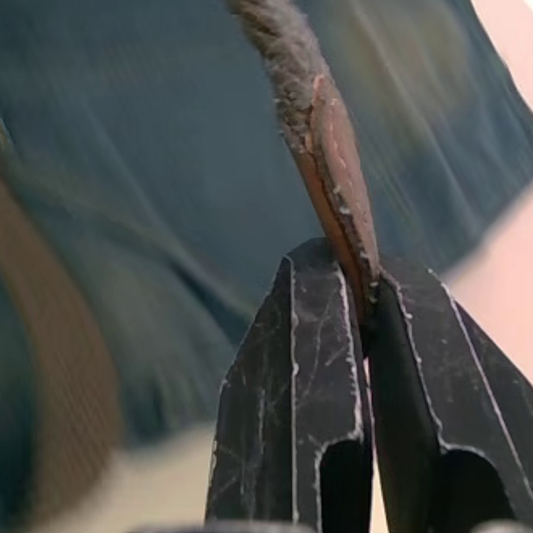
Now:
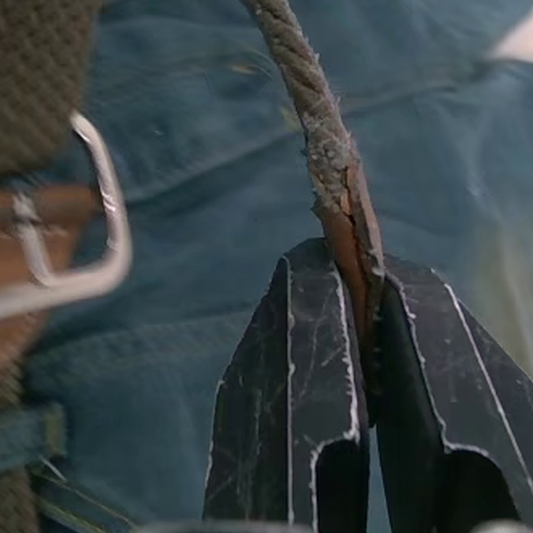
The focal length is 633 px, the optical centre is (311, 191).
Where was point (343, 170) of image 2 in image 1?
moved
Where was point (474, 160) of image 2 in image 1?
out of view
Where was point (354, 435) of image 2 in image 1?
on the gripper
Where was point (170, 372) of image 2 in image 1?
[73, 105]
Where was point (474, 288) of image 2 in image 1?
[332, 32]
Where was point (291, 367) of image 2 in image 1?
on the gripper
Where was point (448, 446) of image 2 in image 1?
on the gripper
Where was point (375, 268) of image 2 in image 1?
on the gripper
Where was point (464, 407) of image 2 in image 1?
on the gripper
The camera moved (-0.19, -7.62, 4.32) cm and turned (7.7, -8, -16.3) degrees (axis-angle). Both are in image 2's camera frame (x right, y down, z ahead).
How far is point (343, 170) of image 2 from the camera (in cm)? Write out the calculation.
Same point in image 1: it moved, so can't triangulate
Estimated depth ≈ 8.3 cm
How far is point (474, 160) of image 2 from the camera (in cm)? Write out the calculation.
Same point in image 1: out of view, so can't triangulate
Estimated depth ≈ 33.9 cm
